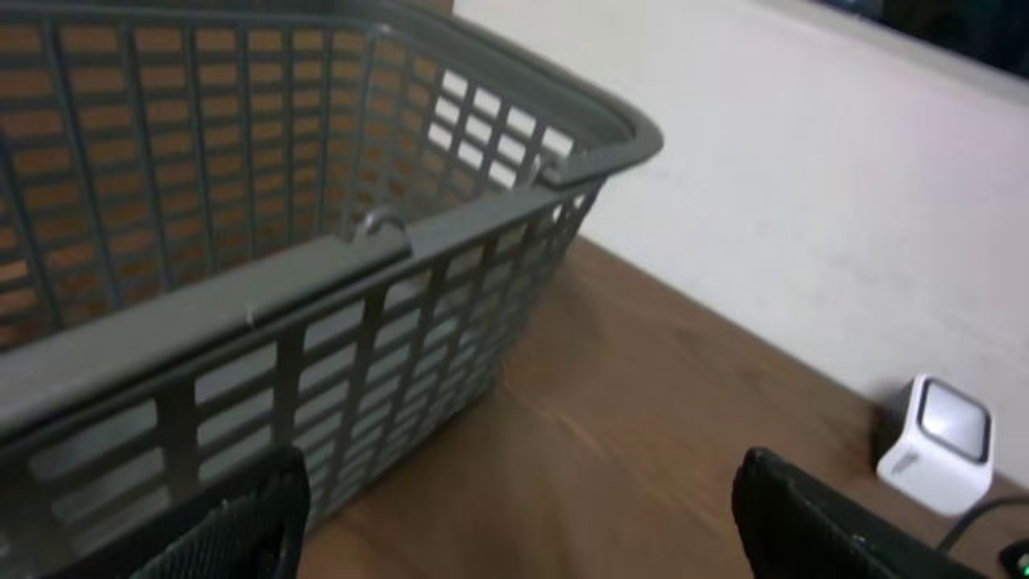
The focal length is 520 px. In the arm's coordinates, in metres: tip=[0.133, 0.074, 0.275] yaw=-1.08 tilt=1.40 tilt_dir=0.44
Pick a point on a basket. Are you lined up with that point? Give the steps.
Basket: at (323, 242)
Spot straight below the gripper: below the image
Gap right in the image: about -0.053 m
Gap up in the image: about 0.067 m
Image right, in the arm's axes = (cos(yaw), sin(yaw)) = (cos(-1.08), sin(-1.08)) = (0.471, -0.882)
Image up, in the arm's axes = (-sin(yaw), cos(yaw)) = (0.882, 0.471)
Move = gap right * image right + gap up * image up = -0.053 * (0.471, -0.882) + 0.067 * (0.882, 0.471) = (0.034, 0.078) m
New position = tip + move = (0.133, 0.074) + (0.034, 0.078) = (0.167, 0.152) m
Length of the move = sqrt(0.034^2 + 0.078^2) = 0.085 m
Lined up (within 0.02 m)? 0.085 >= 0.02, so no
